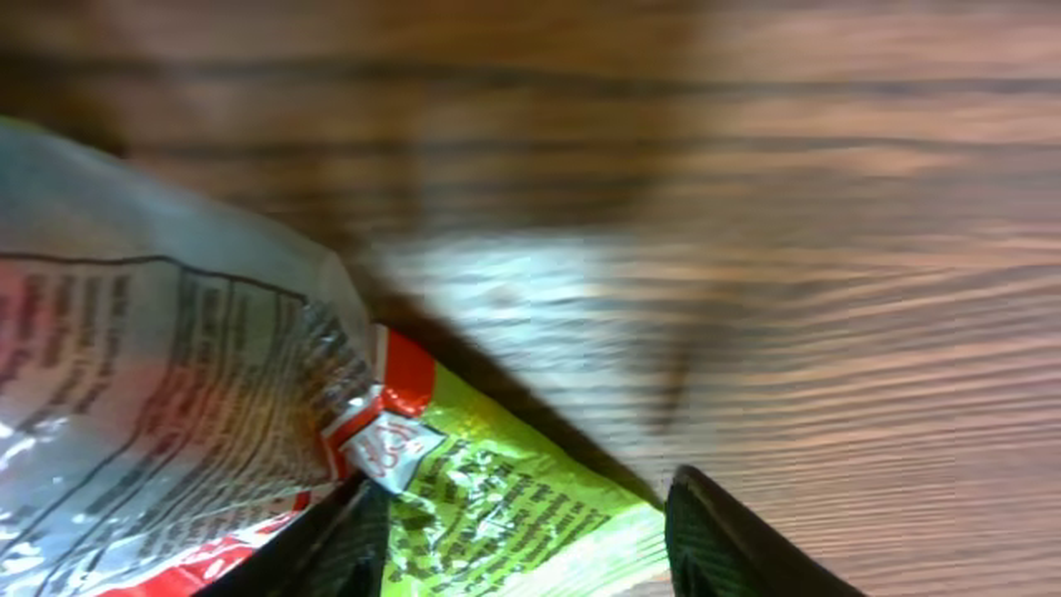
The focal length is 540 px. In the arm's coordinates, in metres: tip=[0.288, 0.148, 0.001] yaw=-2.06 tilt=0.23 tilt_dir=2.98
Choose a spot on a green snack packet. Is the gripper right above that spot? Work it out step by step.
Green snack packet: pixel (514, 524)
Going straight down, the gripper lands at: (523, 473)
Error right in the image ≈ -0.002 m
Error up in the image ≈ -0.013 m
Image right, in the arm's axes = (cos(yaw), sin(yaw)) = (cos(-2.06), sin(-2.06)) = (-0.470, -0.883)
Image up, in the arm's axes = (-sin(yaw), cos(yaw)) = (0.883, -0.470)
Move = error right * image right + error up * image up = -0.002 * (-0.470, -0.883) + (-0.013) * (0.883, -0.470) = (-0.011, 0.008) m
New position = tip + move = (0.288, 0.148) + (-0.011, 0.008) = (0.277, 0.156) m
Distance to move = sqrt((-0.011)^2 + 0.008^2) = 0.014 m
Lined up (within 0.02 m)? 0.014 < 0.02, so yes
